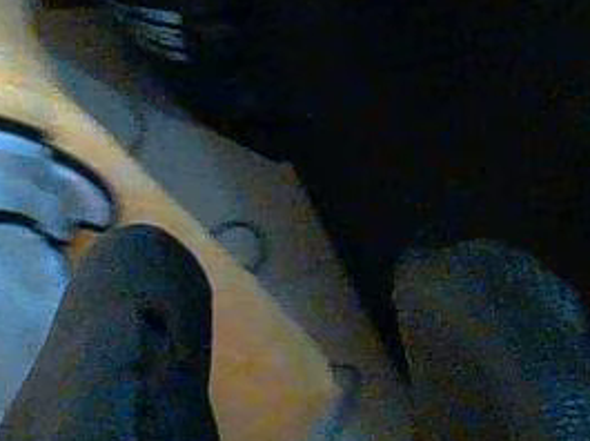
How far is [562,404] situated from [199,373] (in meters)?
0.030

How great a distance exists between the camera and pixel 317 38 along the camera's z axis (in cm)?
89.6

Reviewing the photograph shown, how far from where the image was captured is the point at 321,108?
0.919 meters

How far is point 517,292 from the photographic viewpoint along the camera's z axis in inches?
3.21

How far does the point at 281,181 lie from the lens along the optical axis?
1072 millimetres

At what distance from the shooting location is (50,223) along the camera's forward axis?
1.151ft

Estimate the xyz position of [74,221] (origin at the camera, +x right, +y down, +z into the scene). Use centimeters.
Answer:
(-8.9, 0.0, 36.0)

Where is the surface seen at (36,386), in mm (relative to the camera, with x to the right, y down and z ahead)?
(-20, 13, 71)

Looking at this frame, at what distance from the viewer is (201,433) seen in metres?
0.073

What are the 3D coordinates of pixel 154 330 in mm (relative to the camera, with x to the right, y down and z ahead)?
(-12, 9, 76)

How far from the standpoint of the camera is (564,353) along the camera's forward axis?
7.3cm

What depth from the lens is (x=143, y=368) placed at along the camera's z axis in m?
0.070

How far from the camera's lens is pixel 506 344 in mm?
74
